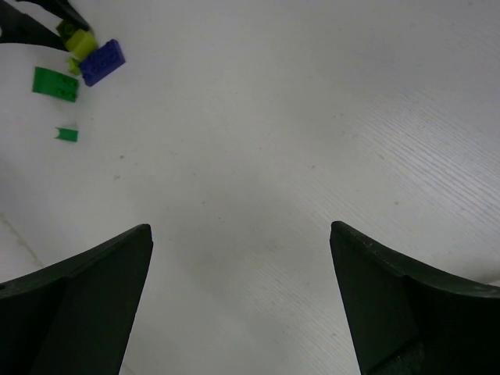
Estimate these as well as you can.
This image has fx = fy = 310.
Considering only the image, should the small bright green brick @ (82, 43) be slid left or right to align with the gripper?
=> right
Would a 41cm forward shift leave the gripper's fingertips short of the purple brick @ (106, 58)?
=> no
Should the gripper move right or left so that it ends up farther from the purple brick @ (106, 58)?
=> right
